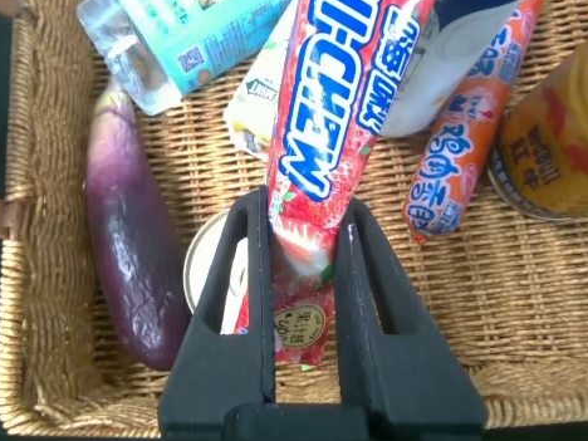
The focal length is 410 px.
Operator: In this picture, how far from the camera is the sausage pack at <470, 132> in cm?
Robot: 20.8 centimeters
Operator: If you measured from the camera, would the red candy stick pack at <326, 107> or point <24, 128> be closer?
Robot: the red candy stick pack at <326, 107>
Operator: Which one is more distant from the lens: point <69, 195> or point <572, 32>?
Robot: point <572, 32>
Operator: Is it the case that point <372, 382> is closer to the camera than point <166, 284>? Reply YES or NO.
Robot: YES
